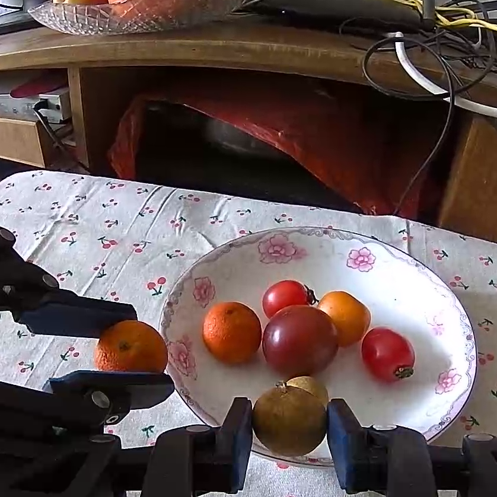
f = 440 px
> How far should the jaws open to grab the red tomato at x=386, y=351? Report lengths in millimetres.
about 30 millimetres
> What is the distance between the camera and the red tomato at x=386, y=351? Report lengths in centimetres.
about 23.5 centimetres
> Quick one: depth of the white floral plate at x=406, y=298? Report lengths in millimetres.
about 285 millimetres
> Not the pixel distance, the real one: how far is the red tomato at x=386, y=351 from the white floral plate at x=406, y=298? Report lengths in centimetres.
about 6.3 centimetres
